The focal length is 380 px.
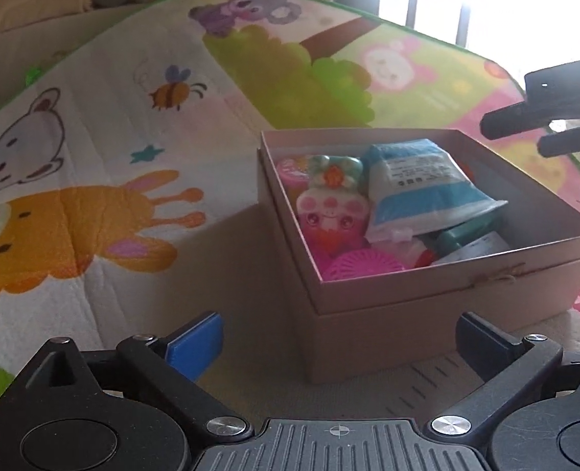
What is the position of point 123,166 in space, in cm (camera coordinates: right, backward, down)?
(-20.6, -43.2, -8.1)

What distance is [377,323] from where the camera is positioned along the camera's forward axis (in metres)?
0.170

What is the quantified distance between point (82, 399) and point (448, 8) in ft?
10.793

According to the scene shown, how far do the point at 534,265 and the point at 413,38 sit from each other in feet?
1.490

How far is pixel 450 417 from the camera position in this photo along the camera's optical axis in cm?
6.1

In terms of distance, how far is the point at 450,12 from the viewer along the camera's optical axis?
2.460 m

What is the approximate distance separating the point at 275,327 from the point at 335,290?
7.8 cm

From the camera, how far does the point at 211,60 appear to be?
48.6 cm

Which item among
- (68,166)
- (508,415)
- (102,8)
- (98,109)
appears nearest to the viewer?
(508,415)

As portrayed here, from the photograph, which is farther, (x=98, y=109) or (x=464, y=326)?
(x=98, y=109)

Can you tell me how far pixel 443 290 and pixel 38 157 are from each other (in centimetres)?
56.0

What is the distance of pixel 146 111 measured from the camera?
0.487 metres

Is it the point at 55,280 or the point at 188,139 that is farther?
the point at 188,139

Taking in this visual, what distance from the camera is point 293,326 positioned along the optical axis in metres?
0.222

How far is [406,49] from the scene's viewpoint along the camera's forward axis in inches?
19.40

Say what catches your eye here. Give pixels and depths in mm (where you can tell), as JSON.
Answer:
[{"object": "blue-white packet", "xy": [419, 182]}, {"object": "box", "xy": [439, 289], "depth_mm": 169}, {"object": "play mat", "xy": [82, 151], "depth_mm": 473}]

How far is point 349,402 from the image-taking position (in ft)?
0.585

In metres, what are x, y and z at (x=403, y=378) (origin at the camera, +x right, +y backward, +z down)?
(0.059, -0.189, 0.078)
